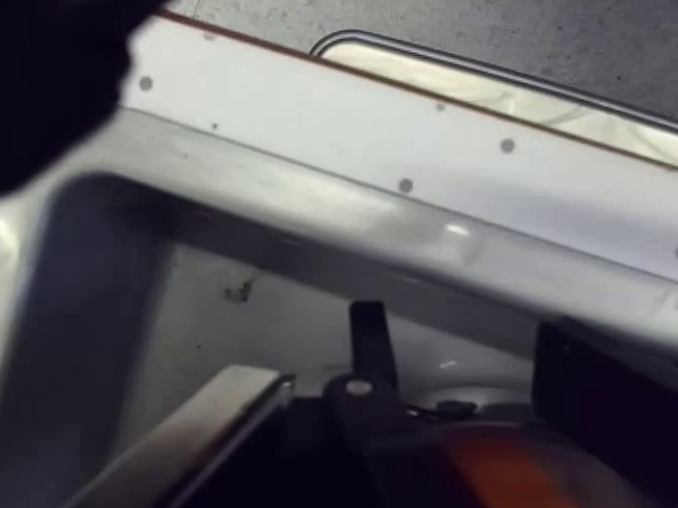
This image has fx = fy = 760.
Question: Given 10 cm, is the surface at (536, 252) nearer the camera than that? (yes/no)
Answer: no

